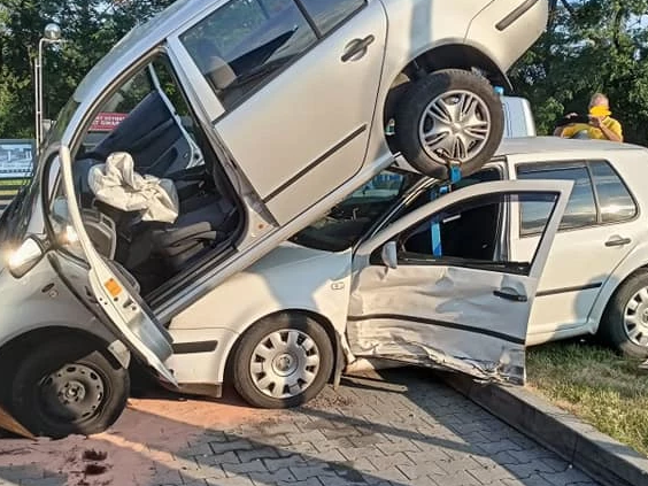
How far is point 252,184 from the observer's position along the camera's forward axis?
14.7 ft

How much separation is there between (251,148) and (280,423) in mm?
1676

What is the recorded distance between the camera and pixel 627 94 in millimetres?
22842

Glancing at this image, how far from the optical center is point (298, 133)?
14.6ft

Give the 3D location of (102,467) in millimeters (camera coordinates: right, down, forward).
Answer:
(-1181, 1194, 4197)

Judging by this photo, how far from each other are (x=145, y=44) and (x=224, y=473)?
2.42 meters

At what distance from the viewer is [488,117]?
15.4 feet

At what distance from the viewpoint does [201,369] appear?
188 inches

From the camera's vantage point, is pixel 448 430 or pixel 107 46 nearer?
pixel 448 430

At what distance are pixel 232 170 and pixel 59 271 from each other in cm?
110

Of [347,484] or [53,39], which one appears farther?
[53,39]

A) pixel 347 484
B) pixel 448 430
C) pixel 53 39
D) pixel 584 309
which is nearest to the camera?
pixel 347 484

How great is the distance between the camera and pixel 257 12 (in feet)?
14.6

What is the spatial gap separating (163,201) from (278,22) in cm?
125

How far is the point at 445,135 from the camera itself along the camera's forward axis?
4.61 meters

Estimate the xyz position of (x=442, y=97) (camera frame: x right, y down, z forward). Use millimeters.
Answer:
(689, -849, 4554)

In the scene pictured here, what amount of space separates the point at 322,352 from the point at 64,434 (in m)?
1.61

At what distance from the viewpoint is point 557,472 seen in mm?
4208

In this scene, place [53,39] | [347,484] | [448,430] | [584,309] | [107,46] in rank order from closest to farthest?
1. [347,484]
2. [448,430]
3. [584,309]
4. [53,39]
5. [107,46]

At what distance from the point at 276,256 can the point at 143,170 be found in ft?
3.76

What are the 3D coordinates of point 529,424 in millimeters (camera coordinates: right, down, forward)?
(1206, 1066, 4680)

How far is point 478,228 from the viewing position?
528 centimetres
